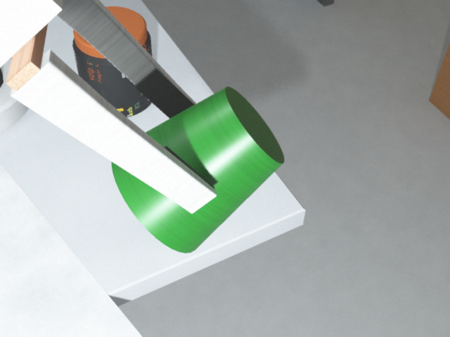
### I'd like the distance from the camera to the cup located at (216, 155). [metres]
0.344 metres

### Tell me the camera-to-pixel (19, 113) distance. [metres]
0.724 metres

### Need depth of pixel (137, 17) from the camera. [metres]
0.698 metres

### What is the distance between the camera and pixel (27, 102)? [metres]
0.267 metres

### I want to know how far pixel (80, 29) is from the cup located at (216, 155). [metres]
0.112 metres

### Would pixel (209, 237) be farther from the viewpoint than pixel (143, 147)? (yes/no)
yes

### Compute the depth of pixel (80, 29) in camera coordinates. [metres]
0.366 metres

